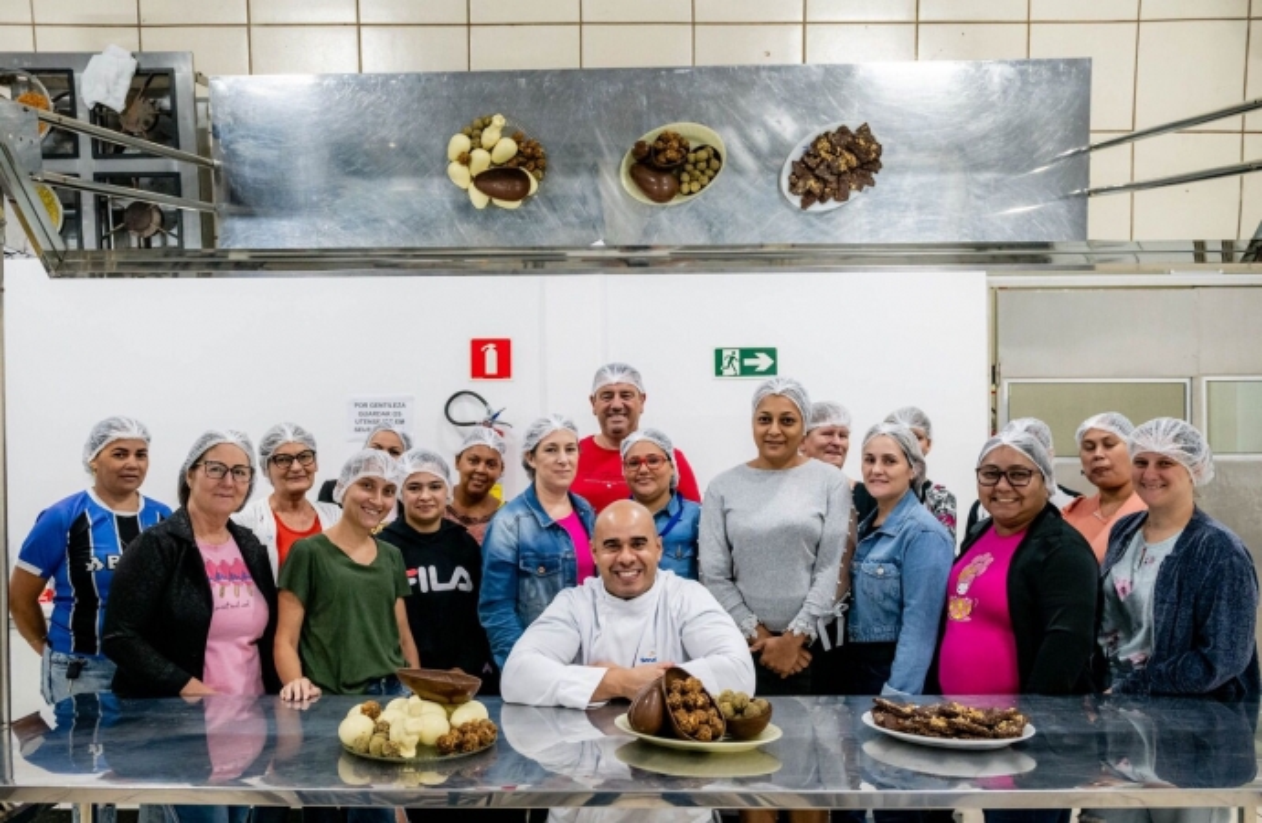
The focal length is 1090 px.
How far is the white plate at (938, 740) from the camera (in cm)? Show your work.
Endpoints: (862, 721), (1035, 734)
Real size ≈ 32.8 cm
Size in pixels = √((1035 − 862)² + (734 − 721)²) = 173 px
Depth = focal length × real size / size in pixels = 1090 × 32.8 / 173 = 206.7 cm
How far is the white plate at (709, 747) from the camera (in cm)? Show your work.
Endpoints: (614, 724), (782, 734)
Real size ≈ 31.6 cm
Size in pixels = √((782 − 614)² + (734 − 724)²) = 168 px
Depth = focal length × real size / size in pixels = 1090 × 31.6 / 168 = 205.0 cm
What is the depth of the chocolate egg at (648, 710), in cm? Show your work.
Endpoints: (657, 677), (657, 735)
Real size ≈ 11.0 cm
Size in pixels = 735 − 677 = 58 px
Depth = focal length × real size / size in pixels = 1090 × 11.0 / 58 = 206.7 cm
